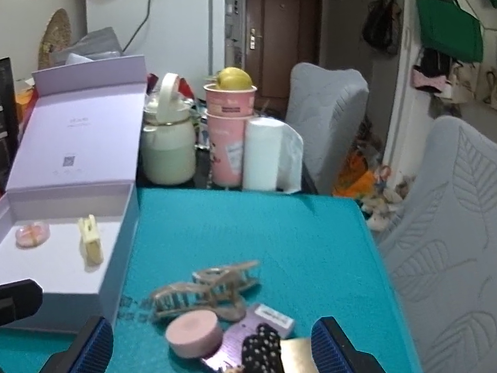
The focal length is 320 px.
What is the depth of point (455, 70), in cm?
131.7
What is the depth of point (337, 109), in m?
0.562
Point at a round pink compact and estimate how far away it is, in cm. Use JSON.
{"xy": [193, 334], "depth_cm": 26.9}
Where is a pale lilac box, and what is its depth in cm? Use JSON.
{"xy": [74, 168], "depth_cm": 45.6}
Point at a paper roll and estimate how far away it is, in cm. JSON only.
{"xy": [264, 133], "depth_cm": 48.1}
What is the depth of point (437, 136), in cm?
41.1
